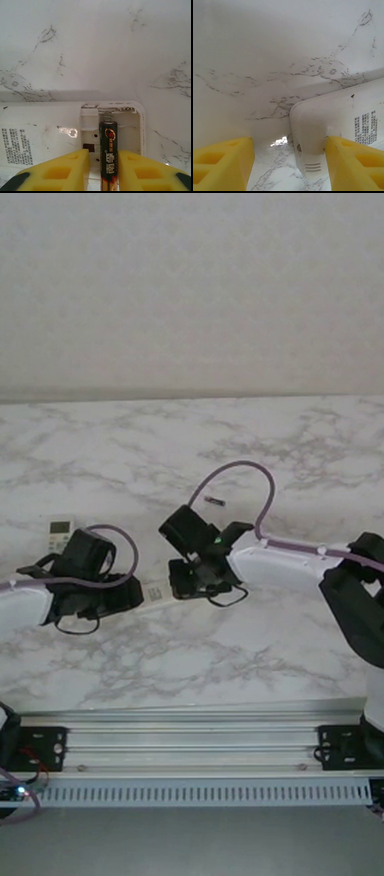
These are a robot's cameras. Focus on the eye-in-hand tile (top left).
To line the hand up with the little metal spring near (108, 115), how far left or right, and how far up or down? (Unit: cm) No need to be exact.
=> right 0, then up 2
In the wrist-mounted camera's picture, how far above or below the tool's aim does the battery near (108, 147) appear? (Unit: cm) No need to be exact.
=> up 1
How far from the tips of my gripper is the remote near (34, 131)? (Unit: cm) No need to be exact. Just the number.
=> 5
